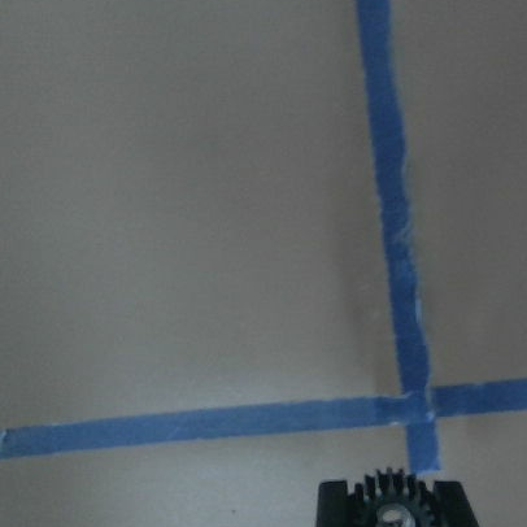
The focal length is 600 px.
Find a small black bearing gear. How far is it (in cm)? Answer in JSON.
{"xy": [392, 522], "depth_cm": 13.9}
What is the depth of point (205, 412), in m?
0.193
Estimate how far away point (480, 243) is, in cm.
17.9
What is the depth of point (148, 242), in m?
0.187
